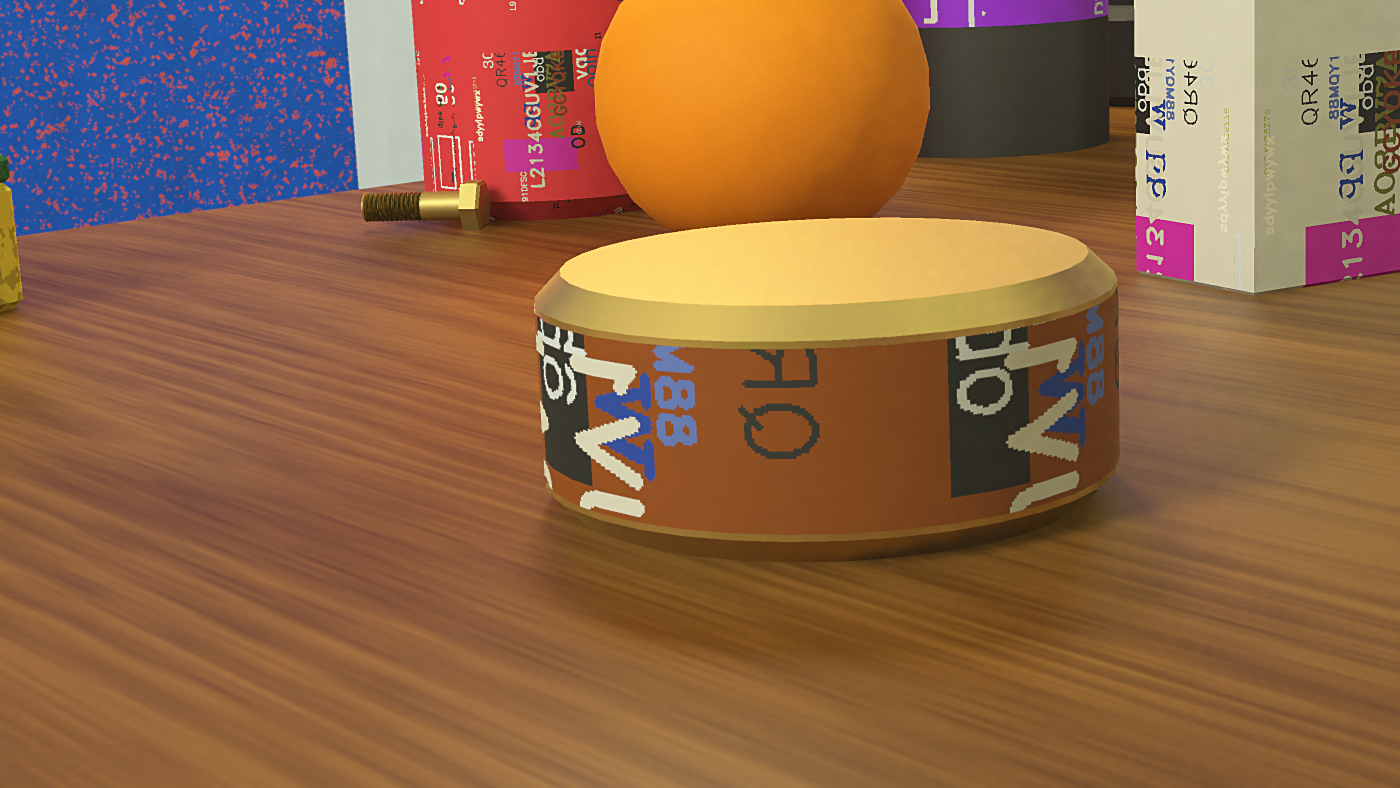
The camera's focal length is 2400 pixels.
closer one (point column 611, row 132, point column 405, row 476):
Point column 405, row 476.
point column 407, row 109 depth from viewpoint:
2008 mm.
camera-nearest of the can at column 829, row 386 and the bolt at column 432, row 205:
The can.
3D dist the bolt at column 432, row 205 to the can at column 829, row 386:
343 mm.
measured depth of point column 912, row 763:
249 mm.
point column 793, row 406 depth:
313 mm.
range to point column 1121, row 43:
855 mm.
